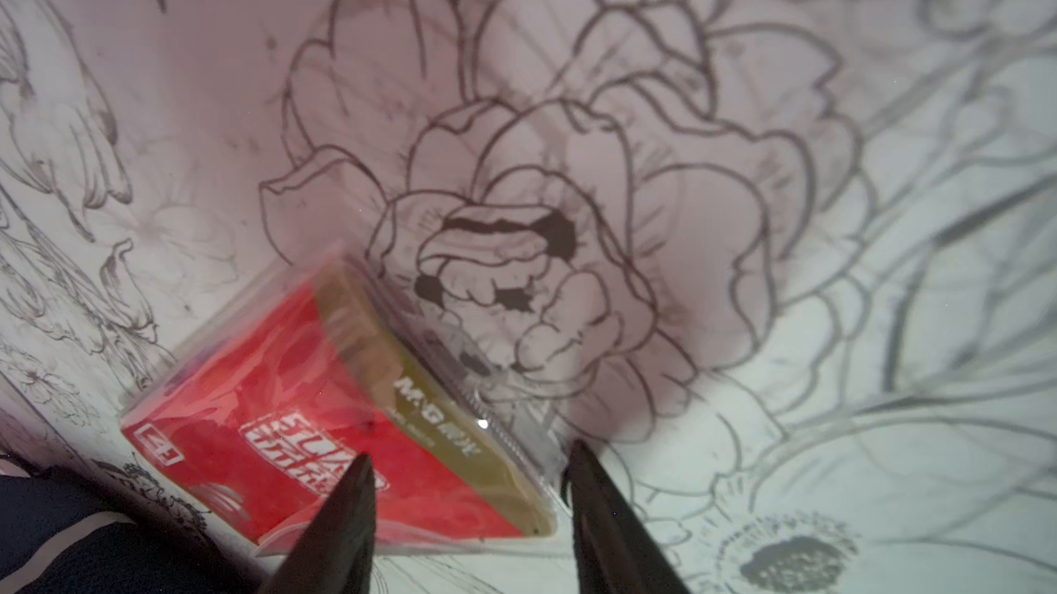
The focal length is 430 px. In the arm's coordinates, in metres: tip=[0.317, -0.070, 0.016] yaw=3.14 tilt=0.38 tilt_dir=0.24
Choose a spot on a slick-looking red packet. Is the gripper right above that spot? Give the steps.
Slick-looking red packet: at (301, 388)
Going straight down, the gripper lands at: (471, 459)
Error right in the picture ≈ -0.044 m
Error up in the picture ≈ 0.006 m
Picture right, in the arm's axes = (cos(yaw), sin(yaw)) = (cos(3.14), sin(3.14)) = (-1.000, 0.002)
Picture up, in the arm's axes = (-sin(yaw), cos(yaw)) = (-0.002, -1.000)
Move = error right × picture right + error up × picture up = -0.044 × (-1.000, 0.002) + 0.006 × (-0.002, -1.000) = (0.044, -0.006) m
Target = tip + move = (0.317, -0.070) + (0.044, -0.006) = (0.361, -0.076) m
Distance to move = √(0.044² + (-0.006)²) = 0.044 m
Lined up (within 0.02 m)? 0.044 ≥ 0.02, so no
